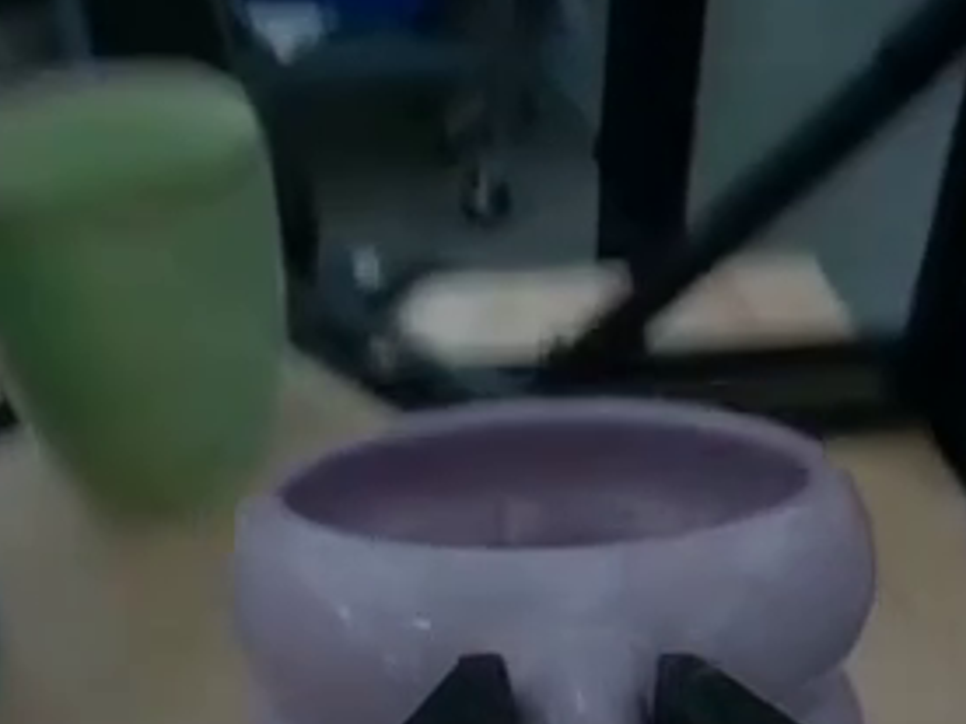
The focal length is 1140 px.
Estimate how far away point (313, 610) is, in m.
0.13
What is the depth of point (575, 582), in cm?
11.6
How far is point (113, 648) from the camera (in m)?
0.29
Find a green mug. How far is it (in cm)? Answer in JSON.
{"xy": [92, 173], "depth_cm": 27.2}
